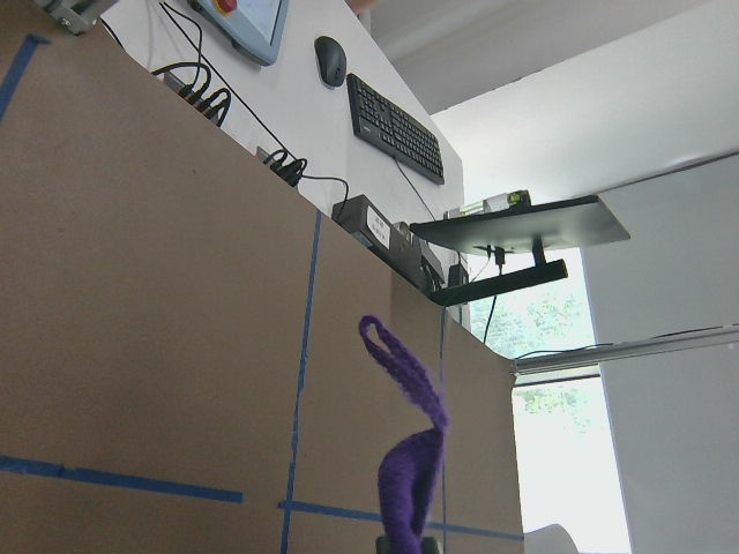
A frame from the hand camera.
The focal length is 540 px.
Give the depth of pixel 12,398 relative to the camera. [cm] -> 39.3
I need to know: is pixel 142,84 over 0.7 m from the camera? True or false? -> false
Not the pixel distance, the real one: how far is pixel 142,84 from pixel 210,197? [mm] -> 134
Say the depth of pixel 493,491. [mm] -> 1119
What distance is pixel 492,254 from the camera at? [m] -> 1.155
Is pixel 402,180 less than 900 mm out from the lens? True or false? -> false
